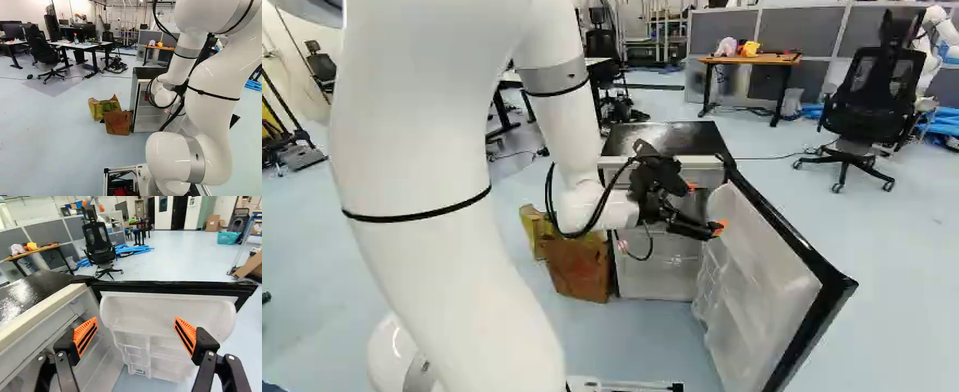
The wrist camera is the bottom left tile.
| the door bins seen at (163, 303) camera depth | 29.2 centimetres. |
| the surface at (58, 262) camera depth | 250.6 centimetres. |
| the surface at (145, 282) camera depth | 28.7 centimetres. |
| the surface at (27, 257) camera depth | 211.4 centimetres. |
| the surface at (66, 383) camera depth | 7.9 centimetres. |
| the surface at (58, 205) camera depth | 522.6 centimetres. |
